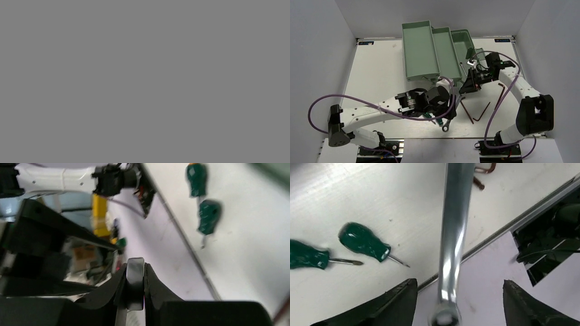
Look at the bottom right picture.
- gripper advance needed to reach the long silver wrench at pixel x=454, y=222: 4 cm.
